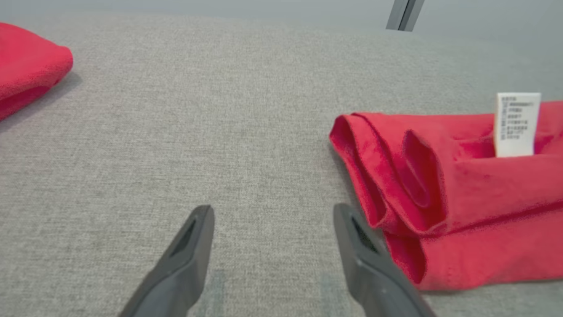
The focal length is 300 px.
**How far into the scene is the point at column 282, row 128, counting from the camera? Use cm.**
about 19.5 centimeters

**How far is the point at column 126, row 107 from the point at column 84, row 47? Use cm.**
about 11.6 centimeters

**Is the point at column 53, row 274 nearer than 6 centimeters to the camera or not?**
nope

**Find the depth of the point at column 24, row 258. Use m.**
about 0.126 meters

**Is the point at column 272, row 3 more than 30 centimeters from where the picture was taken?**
yep

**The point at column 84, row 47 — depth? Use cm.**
about 26.6 centimeters

